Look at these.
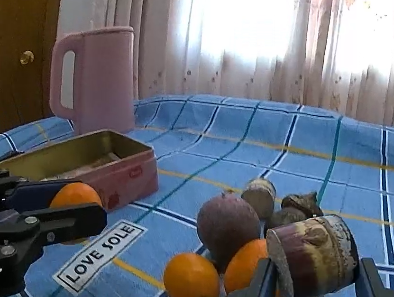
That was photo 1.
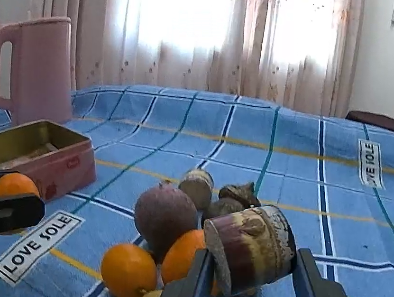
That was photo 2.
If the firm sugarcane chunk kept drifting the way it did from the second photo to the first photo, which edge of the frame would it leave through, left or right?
right
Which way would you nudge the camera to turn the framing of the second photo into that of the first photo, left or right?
left
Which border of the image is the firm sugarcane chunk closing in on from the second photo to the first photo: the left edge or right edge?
right edge
